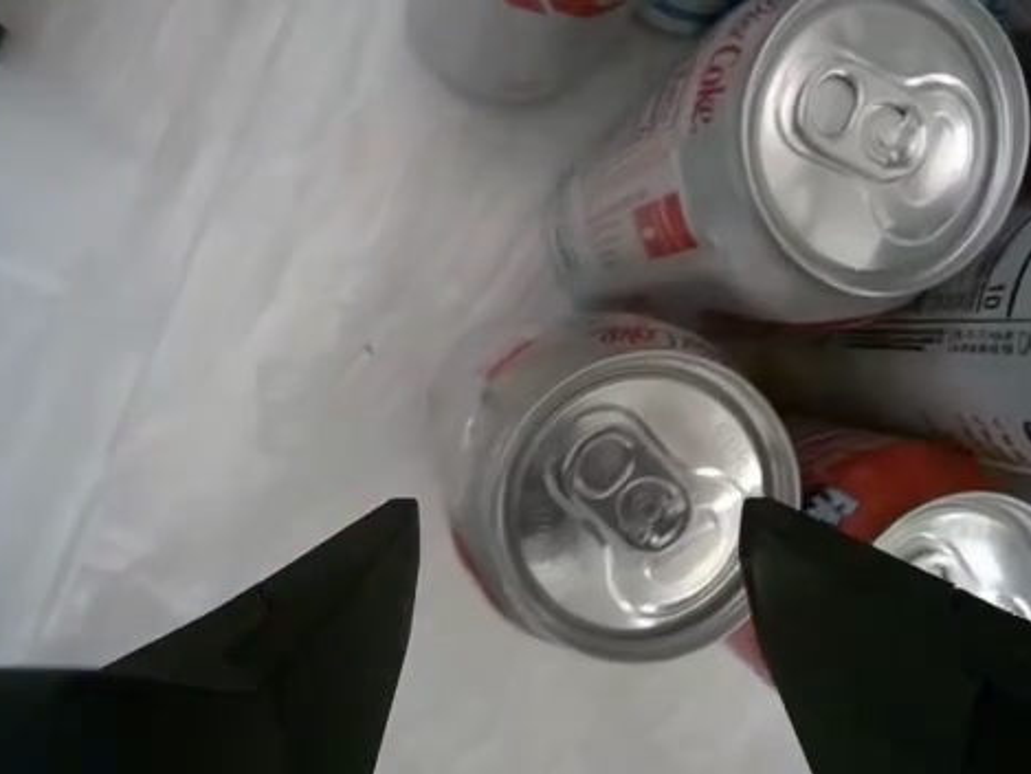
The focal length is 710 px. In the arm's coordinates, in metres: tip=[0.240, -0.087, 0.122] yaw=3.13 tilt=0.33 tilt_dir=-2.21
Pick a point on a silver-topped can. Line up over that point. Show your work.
Silver-topped can: at (625, 495)
Spot straight below the gripper: (567, 520)
Error right in the image ~ 0.009 m
Error up in the image ~ 0.003 m
Image right, in the arm's axes = (cos(yaw), sin(yaw)) = (cos(3.13), sin(3.13)) = (-1.000, 0.012)
Image up, in the arm's axes = (-sin(yaw), cos(yaw)) = (-0.012, -1.000)
Move = error right * image right + error up * image up = 0.009 * (-1.000, 0.012) + 0.003 * (-0.012, -1.000) = (-0.009, -0.003) m
Goal = tip + move = (0.240, -0.087) + (-0.009, -0.003) = (0.231, -0.090) m
Distance to move = sqrt((-0.009)**2 + (-0.003)**2) = 0.009 m
Lined up before moving (within 0.02 m)? 0.009 < 0.02, so yes
